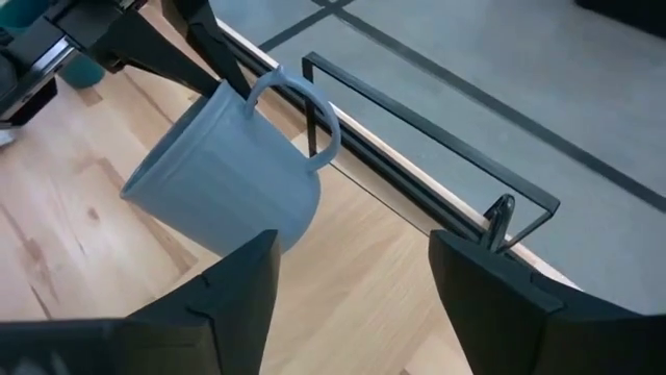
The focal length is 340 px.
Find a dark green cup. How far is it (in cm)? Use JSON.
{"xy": [81, 73], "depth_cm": 47.8}
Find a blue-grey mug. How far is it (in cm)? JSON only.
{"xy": [223, 181], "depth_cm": 16.9}
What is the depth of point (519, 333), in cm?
6.7
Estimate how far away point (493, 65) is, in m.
1.744
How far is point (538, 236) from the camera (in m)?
1.276
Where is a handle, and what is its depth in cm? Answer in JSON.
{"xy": [274, 78], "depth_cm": 16.9}
